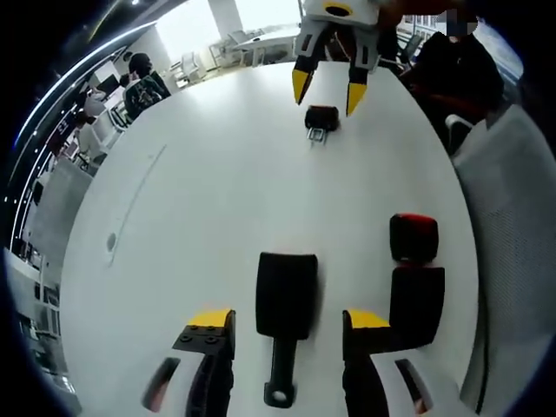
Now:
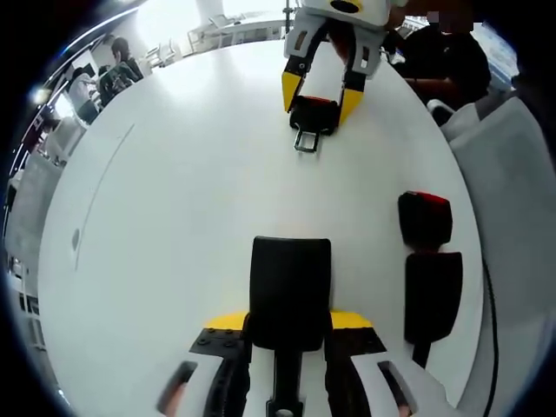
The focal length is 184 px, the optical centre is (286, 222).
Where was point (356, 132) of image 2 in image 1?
[359, 154]
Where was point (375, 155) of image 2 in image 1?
[375, 176]
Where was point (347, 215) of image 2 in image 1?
[343, 230]
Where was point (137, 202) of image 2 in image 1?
[168, 211]
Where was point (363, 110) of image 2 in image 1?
[369, 132]
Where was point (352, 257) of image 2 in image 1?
[344, 266]
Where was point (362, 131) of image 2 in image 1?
[365, 153]
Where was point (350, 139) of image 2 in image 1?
[353, 161]
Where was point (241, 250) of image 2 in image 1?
[253, 255]
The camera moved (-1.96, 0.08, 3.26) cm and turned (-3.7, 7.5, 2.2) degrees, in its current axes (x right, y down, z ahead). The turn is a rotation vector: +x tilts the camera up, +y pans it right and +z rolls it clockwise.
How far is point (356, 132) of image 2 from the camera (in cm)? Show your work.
Match in image 1: (359, 154)
Lens distortion: too large to triangulate
Depth by eye ≈ 19.1 cm
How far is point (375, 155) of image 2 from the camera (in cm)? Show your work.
Match in image 1: (375, 176)
Lens distortion: too large to triangulate
Depth by eye ≈ 17.8 cm
